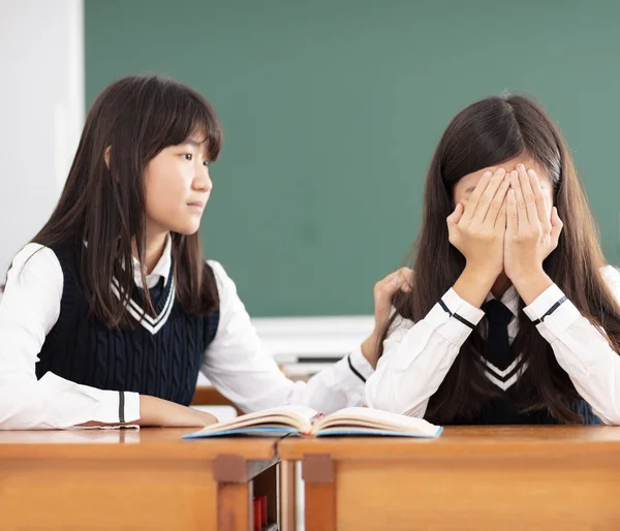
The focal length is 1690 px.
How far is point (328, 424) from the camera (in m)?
2.10
